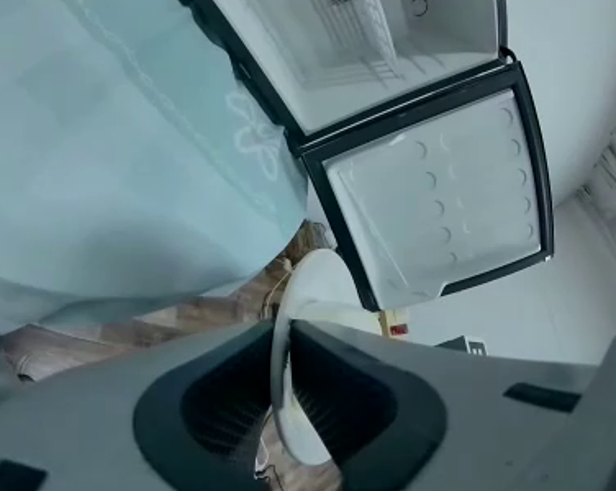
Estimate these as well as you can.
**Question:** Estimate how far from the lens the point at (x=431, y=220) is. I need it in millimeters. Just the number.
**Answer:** 455

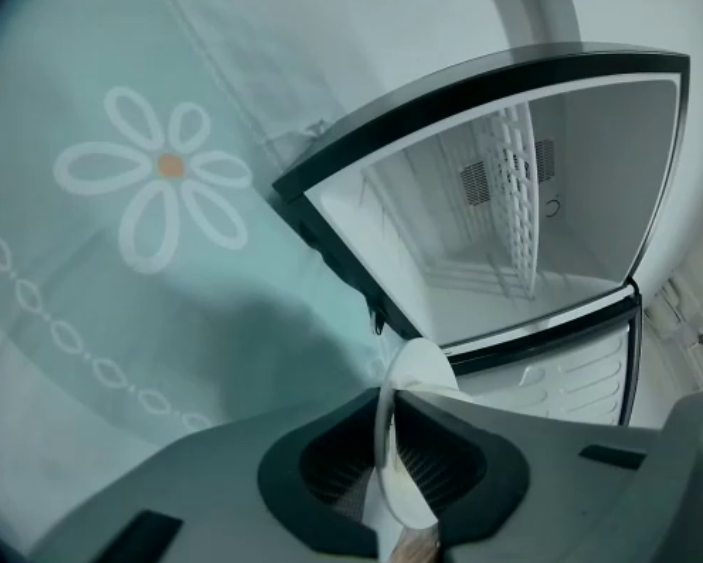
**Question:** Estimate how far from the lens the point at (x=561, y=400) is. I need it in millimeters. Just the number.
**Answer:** 270

